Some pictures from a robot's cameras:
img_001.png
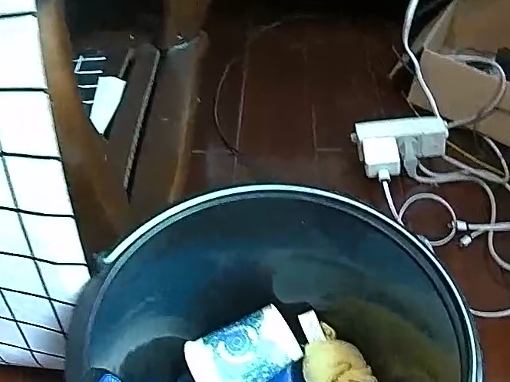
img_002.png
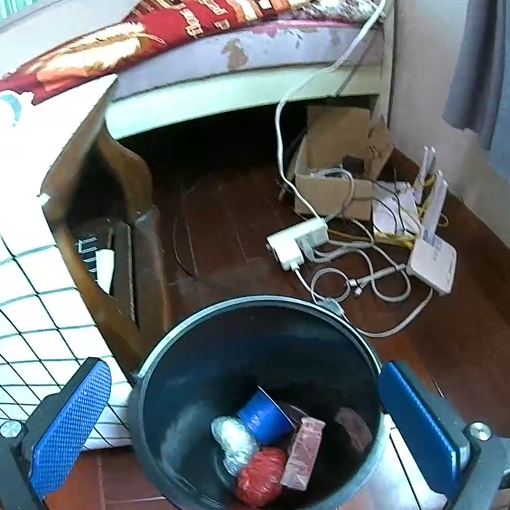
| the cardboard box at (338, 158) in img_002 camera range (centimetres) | 89.6 |
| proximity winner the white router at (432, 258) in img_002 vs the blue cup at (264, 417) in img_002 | blue cup |
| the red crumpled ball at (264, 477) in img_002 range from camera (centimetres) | 35.9 |
